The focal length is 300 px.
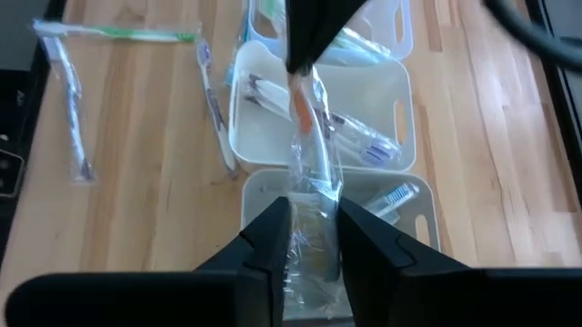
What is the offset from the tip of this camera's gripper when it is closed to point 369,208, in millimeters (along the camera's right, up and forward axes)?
(72, -31, 199)

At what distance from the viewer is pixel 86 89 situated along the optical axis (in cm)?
35.3

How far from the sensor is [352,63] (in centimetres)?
35.7

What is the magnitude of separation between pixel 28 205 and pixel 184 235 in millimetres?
164

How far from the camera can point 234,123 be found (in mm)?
315

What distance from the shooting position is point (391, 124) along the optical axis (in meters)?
0.357

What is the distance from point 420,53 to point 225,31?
0.295m

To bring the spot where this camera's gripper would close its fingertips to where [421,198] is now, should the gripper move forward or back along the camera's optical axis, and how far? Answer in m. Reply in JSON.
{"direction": "forward", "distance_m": 0.201}

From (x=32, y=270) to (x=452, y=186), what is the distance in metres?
0.498

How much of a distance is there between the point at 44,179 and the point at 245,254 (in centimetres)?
36.2

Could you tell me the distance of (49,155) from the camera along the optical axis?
1.071 feet

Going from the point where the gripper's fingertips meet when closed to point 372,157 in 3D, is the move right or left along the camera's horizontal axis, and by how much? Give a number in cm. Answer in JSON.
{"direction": "right", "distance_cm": 8.0}

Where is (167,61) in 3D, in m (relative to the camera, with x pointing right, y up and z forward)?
(-0.157, 0.129, 0.380)

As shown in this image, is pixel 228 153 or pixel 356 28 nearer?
pixel 228 153

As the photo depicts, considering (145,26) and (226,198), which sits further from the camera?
(145,26)

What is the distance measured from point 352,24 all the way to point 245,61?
20.9cm

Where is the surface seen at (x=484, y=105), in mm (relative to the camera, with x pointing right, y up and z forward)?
(296, 84, 447)

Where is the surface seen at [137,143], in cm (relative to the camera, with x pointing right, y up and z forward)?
(-17.8, 2.1, 34.7)

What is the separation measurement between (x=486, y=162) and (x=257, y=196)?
1.086 ft

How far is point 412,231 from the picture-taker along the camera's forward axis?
0.328m

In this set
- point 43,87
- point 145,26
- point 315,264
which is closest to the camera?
point 315,264

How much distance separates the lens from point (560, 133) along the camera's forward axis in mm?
457

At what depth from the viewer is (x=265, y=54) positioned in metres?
0.332

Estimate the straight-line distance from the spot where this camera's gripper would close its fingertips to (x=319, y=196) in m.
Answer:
0.010

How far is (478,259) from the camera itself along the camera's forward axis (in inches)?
14.91

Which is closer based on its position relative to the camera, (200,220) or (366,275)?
(366,275)

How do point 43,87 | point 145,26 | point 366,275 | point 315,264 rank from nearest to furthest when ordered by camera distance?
point 366,275 → point 315,264 → point 43,87 → point 145,26
